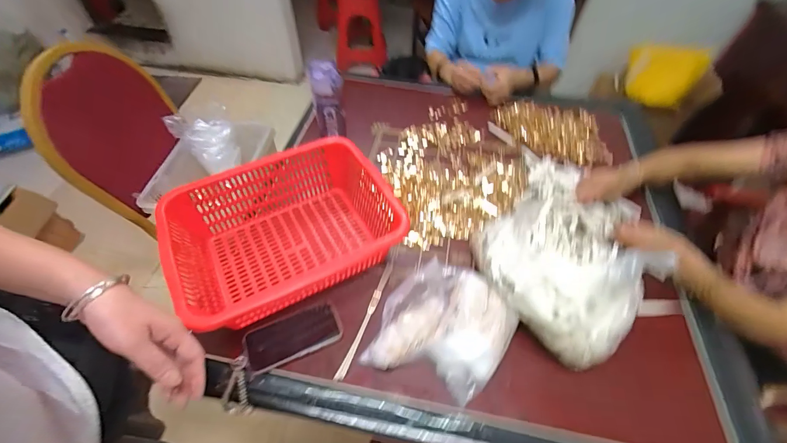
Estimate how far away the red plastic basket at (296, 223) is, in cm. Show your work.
Opposite edges: (163, 274), (394, 193)
Actual size ~ 46.7 cm
Size in the image = sqrt((394 - 163)**2 + (274 - 193)**2) = 245 px
Focal length ~ 350 px
Distance from the camera = focal length * actual size / size in the image = 350 * 46.7 / 245 = 66.7 cm
